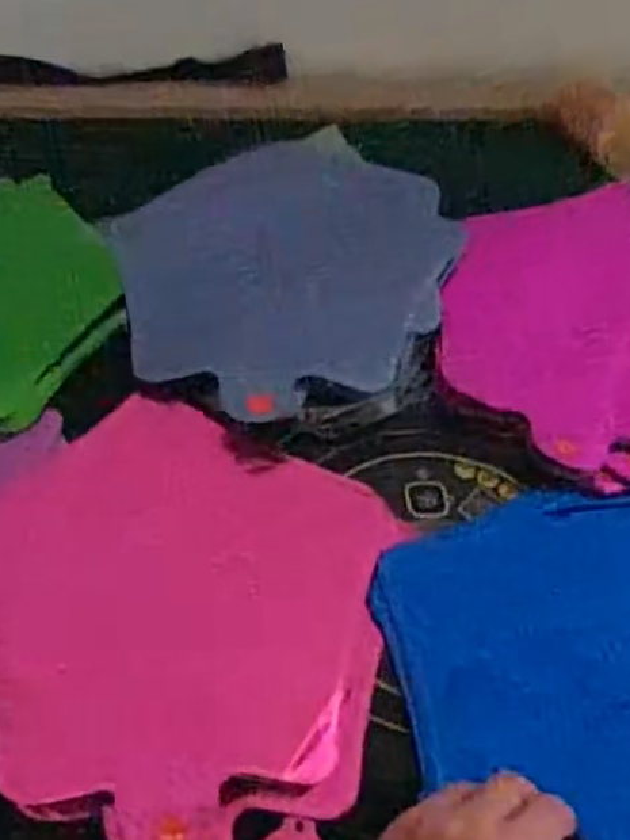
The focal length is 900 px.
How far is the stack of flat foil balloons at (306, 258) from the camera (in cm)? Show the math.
Edges: (126, 320), (463, 232)
Physical size: about 24.0 cm
Size in the image = sqrt((463 - 126)^2 + (320 - 232)^2) = 348 px
Distance from the camera = focal length * physical size / size in the image = 900 * 24.0 / 348 = 62.1 cm
